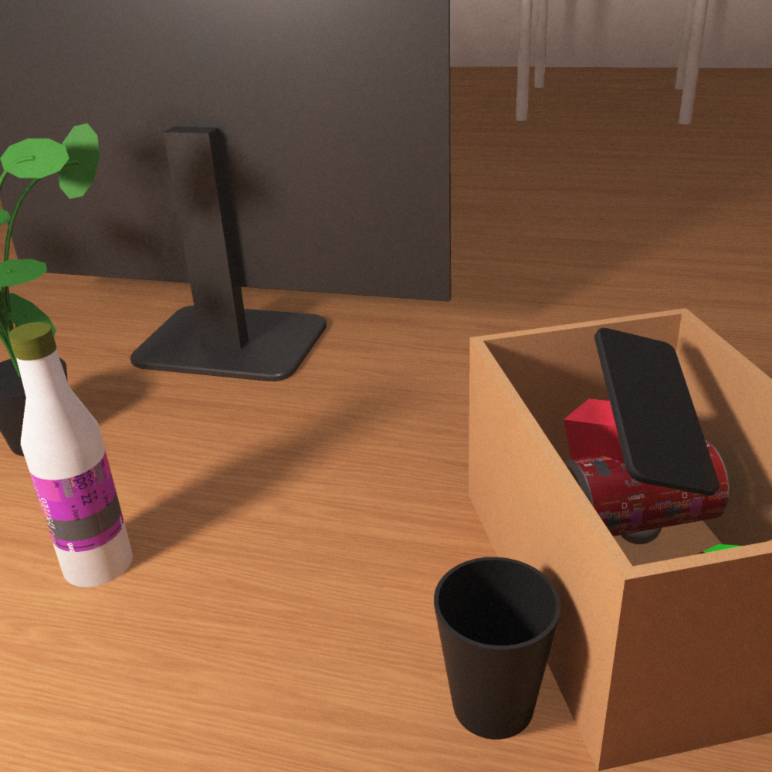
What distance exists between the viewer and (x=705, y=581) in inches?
18.72

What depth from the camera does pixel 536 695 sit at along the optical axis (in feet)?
1.855

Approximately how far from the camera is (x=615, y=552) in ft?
1.576

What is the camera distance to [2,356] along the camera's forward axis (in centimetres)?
109.0

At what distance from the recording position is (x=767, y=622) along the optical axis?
0.506 meters

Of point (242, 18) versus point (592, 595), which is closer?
point (592, 595)

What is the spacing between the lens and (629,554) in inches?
28.24

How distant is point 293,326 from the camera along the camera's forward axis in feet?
3.624

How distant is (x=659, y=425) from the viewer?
0.624 metres

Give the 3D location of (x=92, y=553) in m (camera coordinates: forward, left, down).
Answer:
(0.700, 0.246, 0.141)

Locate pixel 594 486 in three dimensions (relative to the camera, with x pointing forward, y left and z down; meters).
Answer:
(0.645, -0.161, 0.078)

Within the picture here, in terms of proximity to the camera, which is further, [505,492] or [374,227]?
[374,227]

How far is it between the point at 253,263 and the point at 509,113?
1306 millimetres

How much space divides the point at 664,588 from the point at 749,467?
240 mm

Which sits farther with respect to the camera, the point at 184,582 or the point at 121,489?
the point at 121,489

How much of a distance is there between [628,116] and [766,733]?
173.7 cm

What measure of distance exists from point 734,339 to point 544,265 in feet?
1.054
